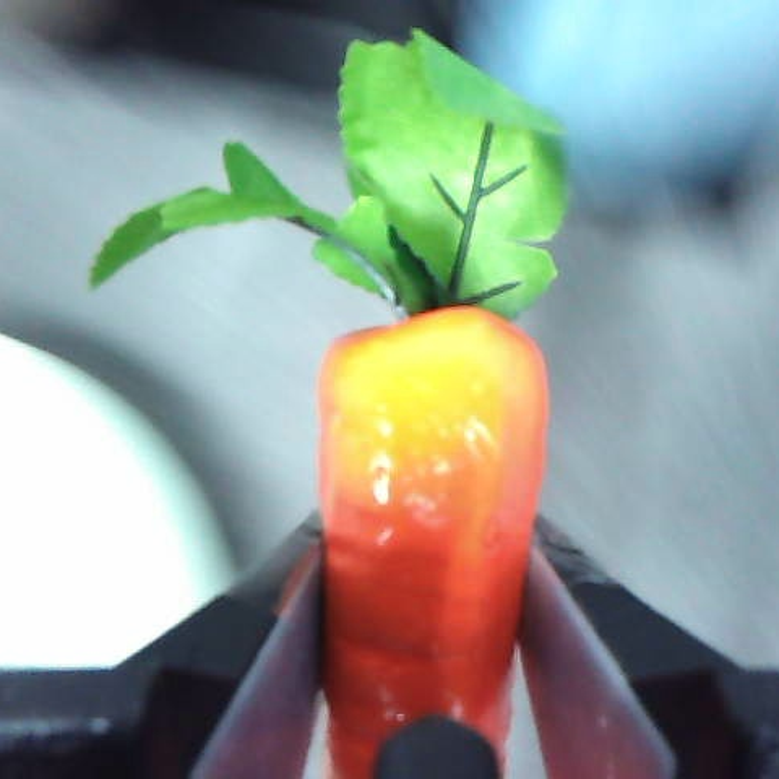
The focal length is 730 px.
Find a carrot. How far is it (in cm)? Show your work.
Position in the image: (432, 401)
Edge pixels: (327, 542), (529, 542)
Size in the image = 529 - 327 = 202 px
Actual size ≈ 2.9 cm
Distance = focal length × actual size / size in the image = 730 × 2.9 / 202 = 10.5 cm
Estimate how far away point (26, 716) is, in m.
0.073
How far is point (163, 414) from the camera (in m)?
0.204
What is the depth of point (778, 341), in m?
0.193
